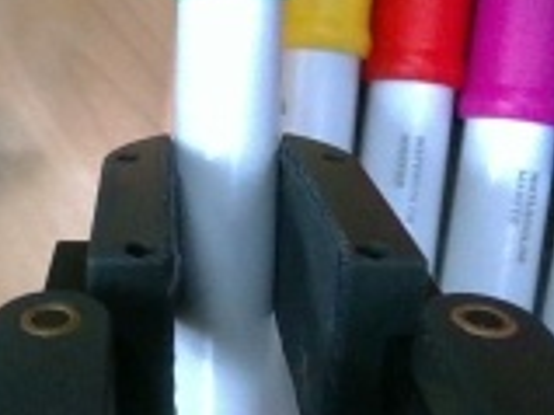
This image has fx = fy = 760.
Operator: What's the straight distance from point (259,350) over to point (360,242)? I need it in inches. Say it as you would aloud.
Robot: One inch
Operator: How far off is point (102,47) from whoever took this picture? I need it in inches. Say it as you would aloud.
Robot: Seven inches
Operator: Which of these is closer to the viewer: point (259,350) or point (102,81)?
Robot: Point (259,350)
Operator: depth from camera for point (242,61)
I need it in inches. Say it as you would aloud.
Robot: Four inches
Operator: Report the depth value at point (360,242). I need it in inches. Say it as you would aloud.
Robot: Three inches
